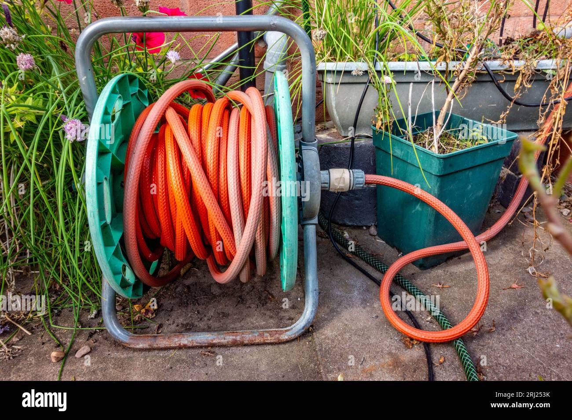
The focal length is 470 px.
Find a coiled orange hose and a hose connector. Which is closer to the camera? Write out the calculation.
Coiled orange hose: at (202, 184), depth ≈ 62.0 cm
Hose connector: at (342, 179), depth ≈ 69.2 cm
Compare the depths: 62.0 < 69.2
Closer to the camera: coiled orange hose
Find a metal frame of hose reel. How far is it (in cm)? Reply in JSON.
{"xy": [304, 168], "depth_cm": 64.5}
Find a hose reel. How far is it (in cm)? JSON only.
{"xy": [113, 168], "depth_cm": 65.2}
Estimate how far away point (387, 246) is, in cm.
92.4
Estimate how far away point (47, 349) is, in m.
0.695
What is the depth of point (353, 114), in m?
0.895
